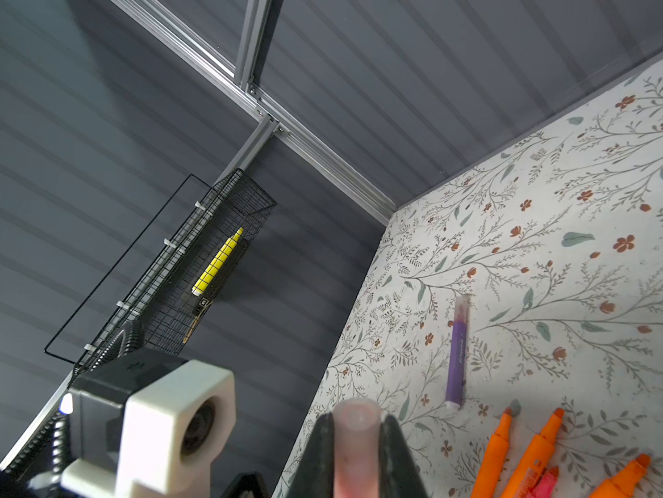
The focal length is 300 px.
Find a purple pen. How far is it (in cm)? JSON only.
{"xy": [458, 352], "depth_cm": 34.8}
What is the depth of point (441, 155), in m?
0.628
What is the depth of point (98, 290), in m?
0.520
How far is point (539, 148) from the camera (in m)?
0.439
